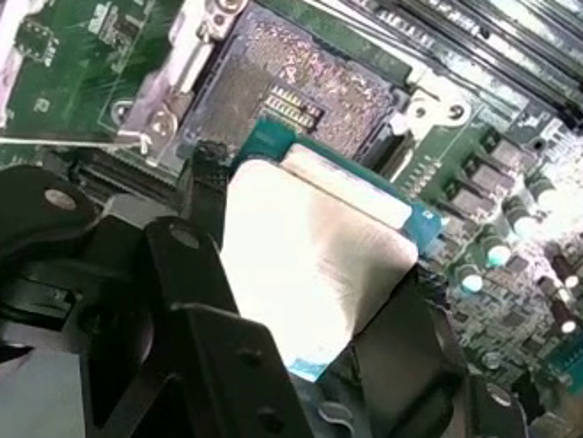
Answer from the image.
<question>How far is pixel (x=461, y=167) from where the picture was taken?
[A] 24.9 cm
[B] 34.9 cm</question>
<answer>[A]</answer>
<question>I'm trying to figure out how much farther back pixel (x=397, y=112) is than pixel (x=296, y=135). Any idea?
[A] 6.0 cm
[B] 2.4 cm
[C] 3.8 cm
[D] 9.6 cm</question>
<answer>[D]</answer>
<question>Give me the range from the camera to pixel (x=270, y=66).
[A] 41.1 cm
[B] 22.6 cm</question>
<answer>[B]</answer>
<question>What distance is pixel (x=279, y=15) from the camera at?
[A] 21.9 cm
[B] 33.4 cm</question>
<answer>[A]</answer>
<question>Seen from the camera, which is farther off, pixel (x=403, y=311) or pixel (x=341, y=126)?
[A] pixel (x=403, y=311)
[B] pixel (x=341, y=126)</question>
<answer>[B]</answer>
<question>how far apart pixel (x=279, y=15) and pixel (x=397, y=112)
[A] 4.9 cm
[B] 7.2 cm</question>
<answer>[A]</answer>
